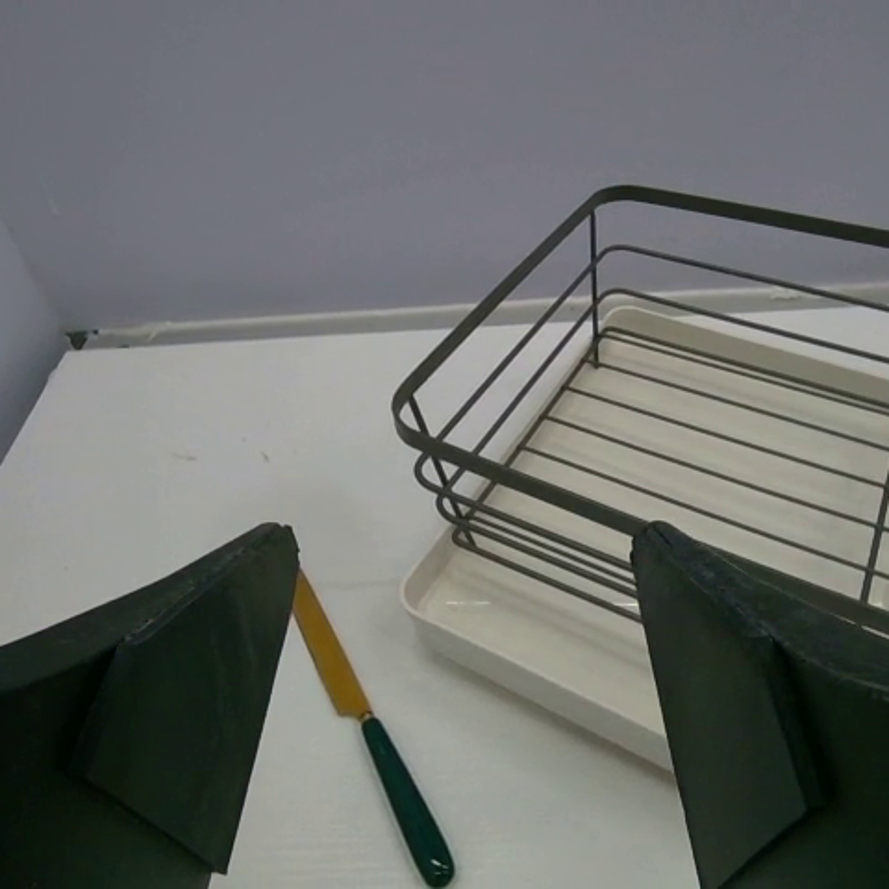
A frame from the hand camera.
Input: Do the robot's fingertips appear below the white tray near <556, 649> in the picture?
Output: no
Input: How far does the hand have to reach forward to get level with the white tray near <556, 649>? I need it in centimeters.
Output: about 6.7 cm
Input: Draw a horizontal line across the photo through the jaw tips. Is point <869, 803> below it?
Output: yes
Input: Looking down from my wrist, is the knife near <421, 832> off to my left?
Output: yes
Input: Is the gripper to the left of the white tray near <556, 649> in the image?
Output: yes
